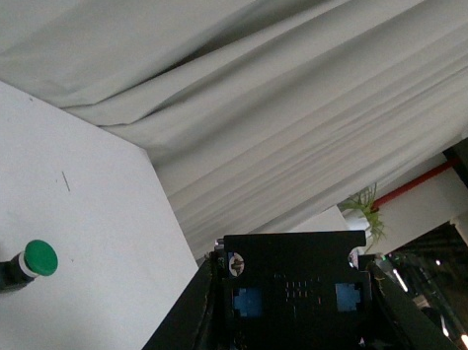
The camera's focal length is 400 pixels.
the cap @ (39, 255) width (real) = 0.032 meters
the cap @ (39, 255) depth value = 0.380 meters
